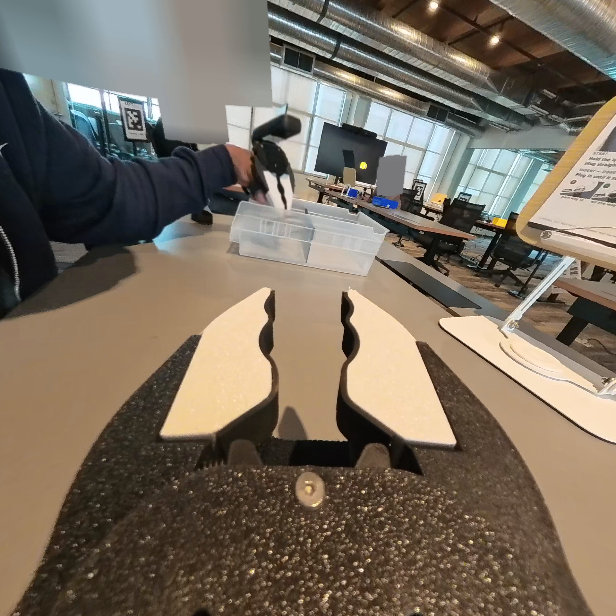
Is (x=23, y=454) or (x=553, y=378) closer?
(x=23, y=454)

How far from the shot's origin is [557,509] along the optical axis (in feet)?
0.606

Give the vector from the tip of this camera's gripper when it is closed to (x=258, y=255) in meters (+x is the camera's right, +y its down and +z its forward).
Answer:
(-0.095, -0.091, 0.345)

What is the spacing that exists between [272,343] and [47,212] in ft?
1.372

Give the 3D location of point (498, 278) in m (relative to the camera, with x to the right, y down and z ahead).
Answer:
(3.156, -0.487, 4.284)

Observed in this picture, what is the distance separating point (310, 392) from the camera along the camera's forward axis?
234mm

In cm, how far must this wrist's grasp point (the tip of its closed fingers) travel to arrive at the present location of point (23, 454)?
18.7

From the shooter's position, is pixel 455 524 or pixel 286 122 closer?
pixel 455 524

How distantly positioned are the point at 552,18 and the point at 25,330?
169.73 inches

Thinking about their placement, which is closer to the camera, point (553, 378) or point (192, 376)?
point (192, 376)

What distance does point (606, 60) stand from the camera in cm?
278.6

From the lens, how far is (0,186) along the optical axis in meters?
0.234

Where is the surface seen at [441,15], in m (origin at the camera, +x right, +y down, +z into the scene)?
(1.889, -4.124, 3.645)

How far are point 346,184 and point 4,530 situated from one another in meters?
4.242

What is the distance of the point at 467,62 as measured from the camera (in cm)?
427.3

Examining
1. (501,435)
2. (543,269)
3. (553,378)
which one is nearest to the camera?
(501,435)

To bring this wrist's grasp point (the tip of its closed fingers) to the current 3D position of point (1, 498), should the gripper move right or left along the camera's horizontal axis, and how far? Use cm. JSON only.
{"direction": "left", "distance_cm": 15.5}

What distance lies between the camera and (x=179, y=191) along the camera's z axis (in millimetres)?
455

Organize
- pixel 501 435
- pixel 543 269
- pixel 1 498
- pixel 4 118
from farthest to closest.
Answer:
1. pixel 543 269
2. pixel 4 118
3. pixel 1 498
4. pixel 501 435

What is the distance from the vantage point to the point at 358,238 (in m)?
0.496

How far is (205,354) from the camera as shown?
0.085m

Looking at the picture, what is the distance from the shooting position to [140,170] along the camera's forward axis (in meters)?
0.417

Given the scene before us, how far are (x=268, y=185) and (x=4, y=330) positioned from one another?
42.1 centimetres

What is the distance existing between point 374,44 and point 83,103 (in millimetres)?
4276

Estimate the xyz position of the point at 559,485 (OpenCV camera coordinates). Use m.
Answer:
(0.197, 0.139, 0.202)

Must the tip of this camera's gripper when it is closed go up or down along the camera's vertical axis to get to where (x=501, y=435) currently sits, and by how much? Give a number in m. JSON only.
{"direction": "down", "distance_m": 0.040}

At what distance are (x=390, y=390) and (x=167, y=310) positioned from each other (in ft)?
0.956
